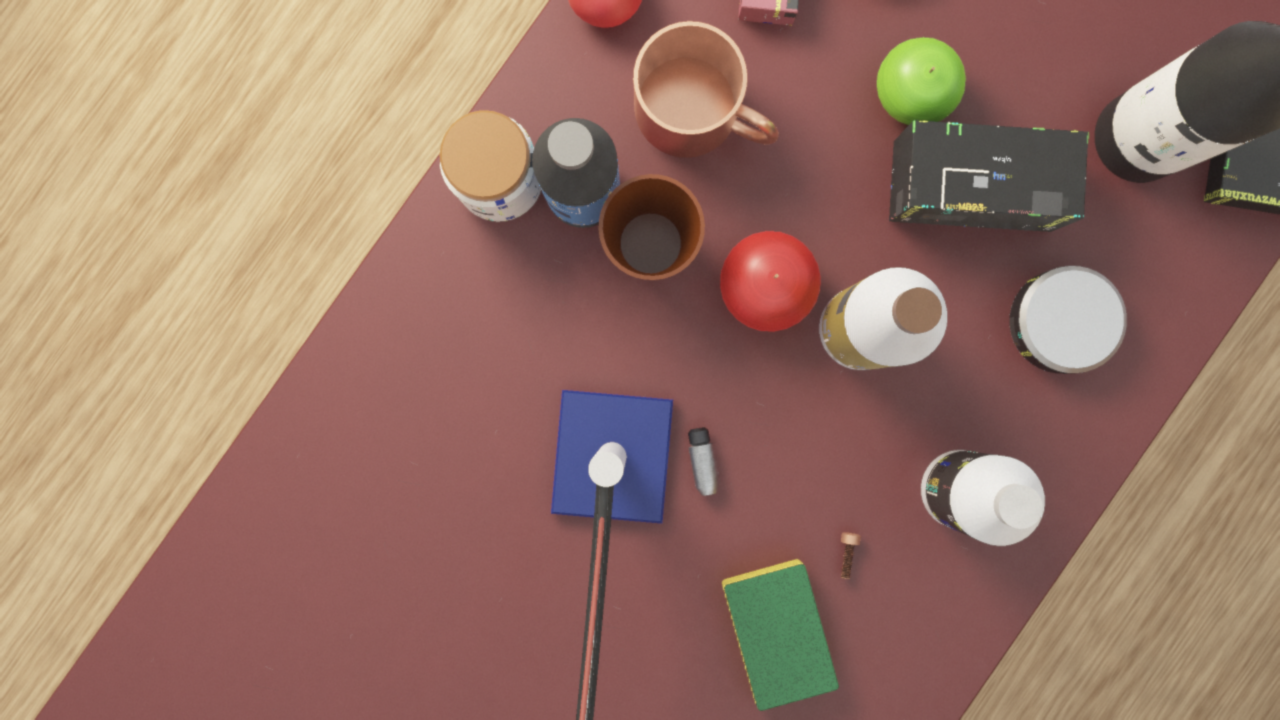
Query: Say the depth of the sponge at 780,634. (Unit: metres)
Result: 0.949 m
Query: The plug at 703,461 and the point at 161,222: distance? (Unit: metres)
Result: 0.984 m
Query: So is the cup at 651,227 further from the camera than 0.4 m, would you say?
Result: yes
Query: How far away does the bottle at 884,321 sit from the point where this was shot? (Unit: metres)
Result: 0.812 m
Query: Pick the farther one: the plug at 703,461 or the point at 1037,626.
Result: the point at 1037,626
Query: Checking: how far is the point at 580,396 from my camera right now? (Unit: metres)
Result: 0.972 m
Query: depth from camera for the point at 161,222
(Unit: metres)
Result: 1.614 m
Query: Estimate the camera's range to the point at 995,513. (Unit: metres)
Result: 0.841 m
